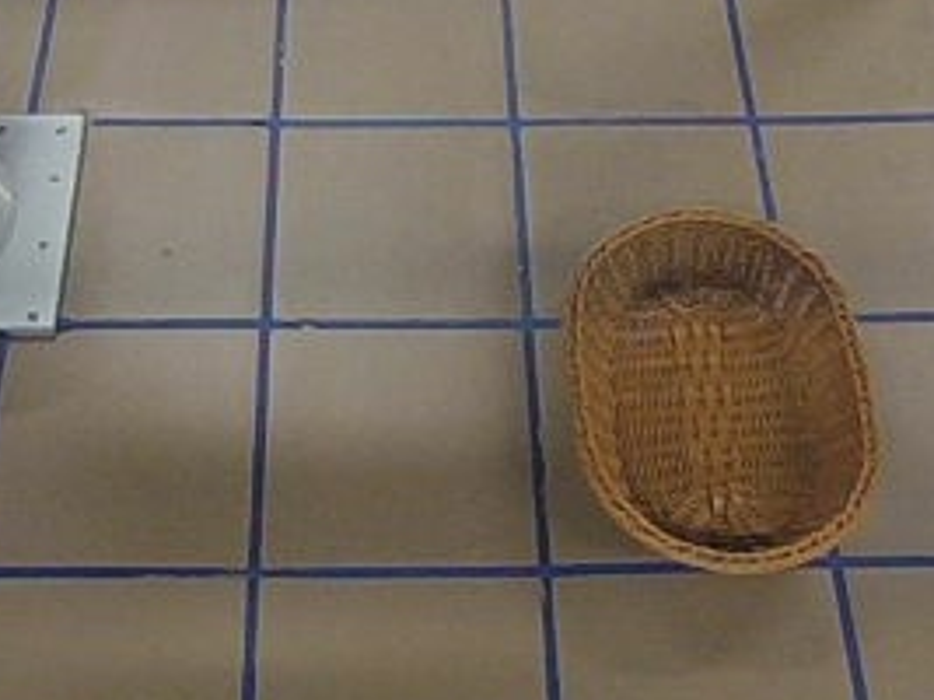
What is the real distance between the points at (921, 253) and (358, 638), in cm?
64.8
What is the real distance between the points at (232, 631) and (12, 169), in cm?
51.7
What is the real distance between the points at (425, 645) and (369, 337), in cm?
29.5
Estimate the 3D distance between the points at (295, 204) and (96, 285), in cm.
20.6
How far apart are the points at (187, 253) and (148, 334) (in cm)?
9.5
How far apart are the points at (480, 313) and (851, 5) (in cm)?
56.6
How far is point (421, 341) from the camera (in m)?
1.173
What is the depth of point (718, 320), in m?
1.157
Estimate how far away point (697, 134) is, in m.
1.290
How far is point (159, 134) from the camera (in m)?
1.294
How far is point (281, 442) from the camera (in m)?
1.119
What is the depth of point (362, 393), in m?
1.145
